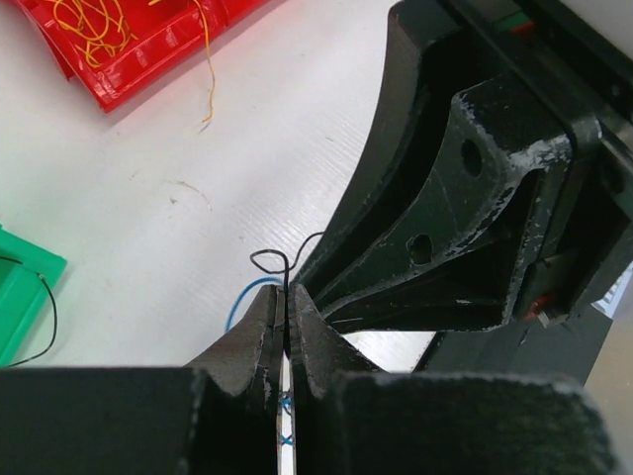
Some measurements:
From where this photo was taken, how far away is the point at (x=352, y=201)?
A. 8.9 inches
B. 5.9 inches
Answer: B
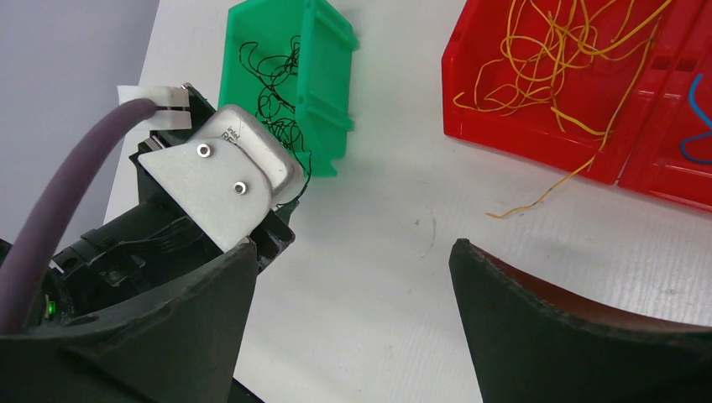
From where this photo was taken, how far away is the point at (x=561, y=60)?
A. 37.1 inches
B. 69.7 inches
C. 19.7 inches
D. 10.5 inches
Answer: D
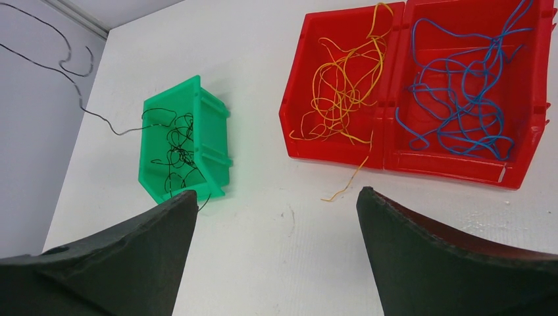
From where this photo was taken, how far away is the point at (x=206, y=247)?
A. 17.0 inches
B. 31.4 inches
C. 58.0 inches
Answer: A
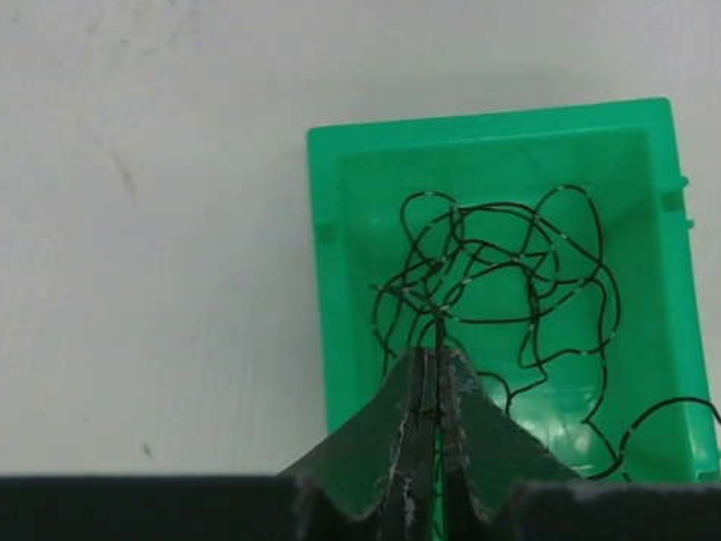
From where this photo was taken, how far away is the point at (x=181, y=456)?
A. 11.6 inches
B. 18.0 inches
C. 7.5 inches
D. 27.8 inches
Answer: A
